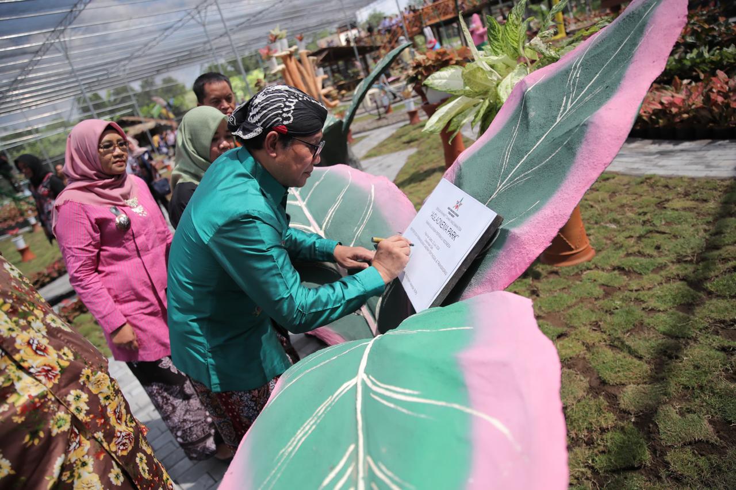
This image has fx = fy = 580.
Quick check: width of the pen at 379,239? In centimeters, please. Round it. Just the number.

1

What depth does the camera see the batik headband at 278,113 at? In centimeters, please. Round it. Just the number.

148

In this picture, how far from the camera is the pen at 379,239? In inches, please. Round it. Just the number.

62

